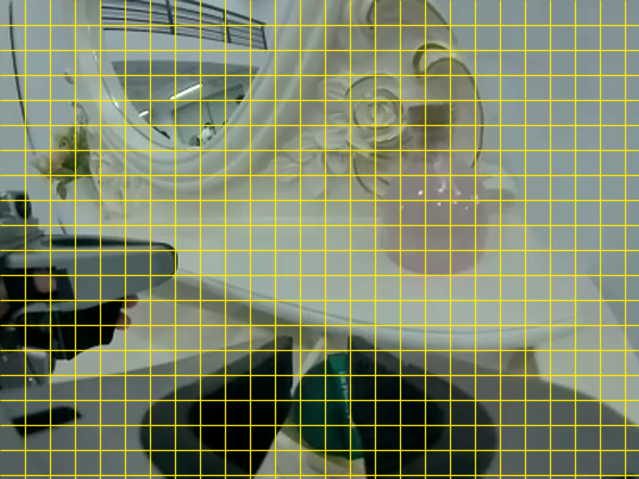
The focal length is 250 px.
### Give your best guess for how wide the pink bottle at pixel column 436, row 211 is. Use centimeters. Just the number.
6

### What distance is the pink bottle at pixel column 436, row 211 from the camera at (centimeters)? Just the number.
14

